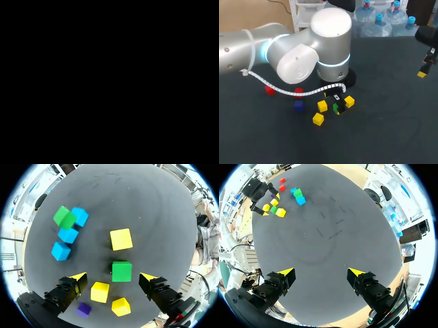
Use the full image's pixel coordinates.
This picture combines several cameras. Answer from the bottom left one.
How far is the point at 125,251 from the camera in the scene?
137mm

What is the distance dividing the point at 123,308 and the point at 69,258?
0.522ft

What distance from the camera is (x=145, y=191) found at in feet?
0.466

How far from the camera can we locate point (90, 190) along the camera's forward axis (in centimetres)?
15.2

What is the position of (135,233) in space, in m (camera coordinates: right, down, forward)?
(0.045, -0.027, 0.137)

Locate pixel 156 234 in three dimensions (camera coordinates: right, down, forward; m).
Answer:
(0.096, -0.028, 0.134)

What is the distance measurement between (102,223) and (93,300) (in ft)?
0.507

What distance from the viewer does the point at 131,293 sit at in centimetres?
13.1

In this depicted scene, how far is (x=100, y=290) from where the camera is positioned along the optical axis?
106mm

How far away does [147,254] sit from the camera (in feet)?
0.439

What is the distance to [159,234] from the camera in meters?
0.134

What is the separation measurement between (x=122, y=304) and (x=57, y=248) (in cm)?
17.4

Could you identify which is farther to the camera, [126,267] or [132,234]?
[132,234]

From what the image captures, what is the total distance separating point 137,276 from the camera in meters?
0.133

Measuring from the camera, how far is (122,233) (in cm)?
10.9

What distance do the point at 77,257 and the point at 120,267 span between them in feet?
0.312

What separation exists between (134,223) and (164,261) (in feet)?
0.354

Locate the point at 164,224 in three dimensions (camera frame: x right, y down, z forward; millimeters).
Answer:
(122, -55, 134)

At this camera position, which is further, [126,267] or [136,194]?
[136,194]

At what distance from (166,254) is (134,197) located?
6.27 inches
